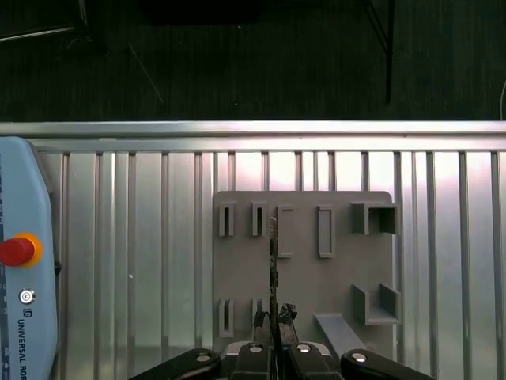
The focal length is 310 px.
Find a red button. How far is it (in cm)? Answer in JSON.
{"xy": [16, 249], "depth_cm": 31.2}
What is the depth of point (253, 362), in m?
0.106
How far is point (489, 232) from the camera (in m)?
0.370
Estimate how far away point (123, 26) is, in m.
1.172
